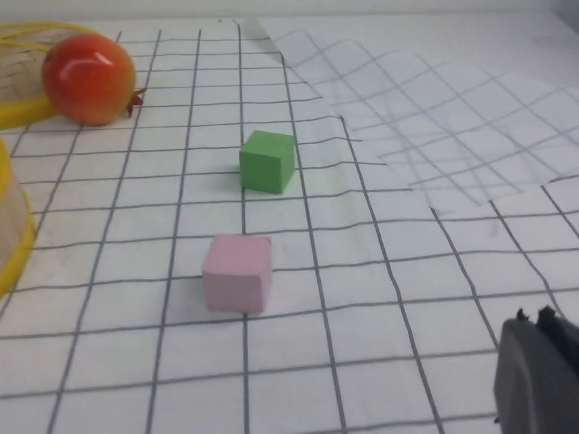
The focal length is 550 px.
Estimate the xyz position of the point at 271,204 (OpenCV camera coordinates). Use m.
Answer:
(-0.013, -0.009, 0.412)

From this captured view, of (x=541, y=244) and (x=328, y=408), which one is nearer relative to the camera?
(x=328, y=408)

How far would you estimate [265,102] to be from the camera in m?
0.540

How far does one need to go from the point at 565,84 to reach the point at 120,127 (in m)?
0.445

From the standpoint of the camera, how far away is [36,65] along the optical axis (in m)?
0.542

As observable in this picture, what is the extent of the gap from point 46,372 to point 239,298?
0.108 meters

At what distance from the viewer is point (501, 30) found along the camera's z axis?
67.8 centimetres

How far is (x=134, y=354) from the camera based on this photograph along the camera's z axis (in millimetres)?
307

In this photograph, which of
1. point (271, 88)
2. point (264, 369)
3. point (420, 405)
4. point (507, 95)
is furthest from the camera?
point (271, 88)

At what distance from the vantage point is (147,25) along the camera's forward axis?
69.8 cm

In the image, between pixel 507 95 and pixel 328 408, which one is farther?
pixel 507 95

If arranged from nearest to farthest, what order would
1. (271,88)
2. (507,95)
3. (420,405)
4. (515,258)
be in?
(420,405)
(515,258)
(507,95)
(271,88)

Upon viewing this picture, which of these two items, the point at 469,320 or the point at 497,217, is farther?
the point at 497,217

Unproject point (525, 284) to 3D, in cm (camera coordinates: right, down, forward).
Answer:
(14.9, 4.3, 33.8)

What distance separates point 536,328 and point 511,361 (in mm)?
11

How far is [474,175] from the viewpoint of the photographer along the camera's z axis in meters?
0.434

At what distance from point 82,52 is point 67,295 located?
22.4cm

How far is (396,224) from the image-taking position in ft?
1.275

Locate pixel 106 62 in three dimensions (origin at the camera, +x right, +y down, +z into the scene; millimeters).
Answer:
(-153, -129, 473)

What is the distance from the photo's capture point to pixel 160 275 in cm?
35.6

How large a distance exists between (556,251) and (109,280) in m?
0.295

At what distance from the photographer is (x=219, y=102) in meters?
0.542

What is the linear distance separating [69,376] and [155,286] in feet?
0.243
